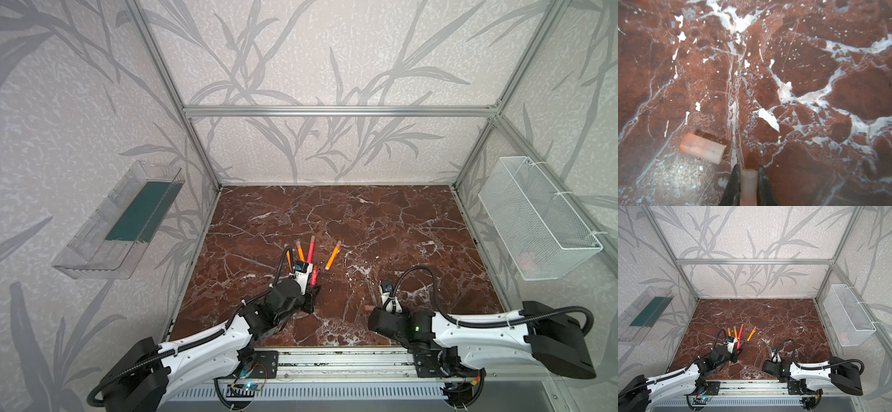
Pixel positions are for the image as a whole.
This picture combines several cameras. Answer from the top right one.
**Question:** Estimate the camera's range to point (x=735, y=105). [millimeters]
**Answer:** Approx. 119 millimetres.

**Question:** Is point (x=657, y=176) in front of point (x=671, y=50), as seen from the camera? True or false?
**Answer:** True.

**Question:** Please tell me the depth of point (x=723, y=6) as seen from the camera. [millimeters]
**Answer:** Approx. 143 millimetres.

